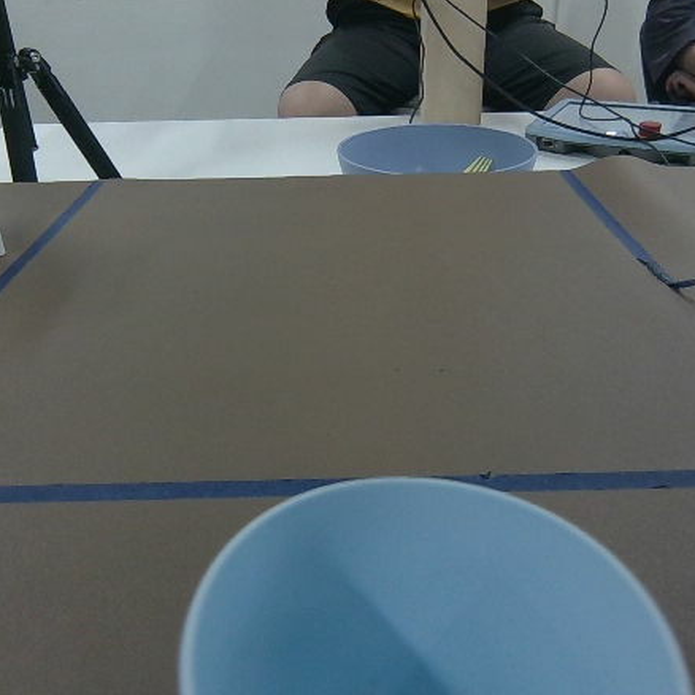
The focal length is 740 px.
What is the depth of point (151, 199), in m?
0.592
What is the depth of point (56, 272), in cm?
47.0
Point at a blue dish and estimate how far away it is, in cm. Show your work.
Pixel: (437, 149)
Edge pixels: (337, 149), (537, 149)
Size in the image = 537 - 337 = 200 px
Physical size ≈ 19.9 cm
Depth = focal length × physical size / size in the image = 740 × 19.9 / 200 = 73.6 cm
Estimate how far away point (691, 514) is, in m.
0.268
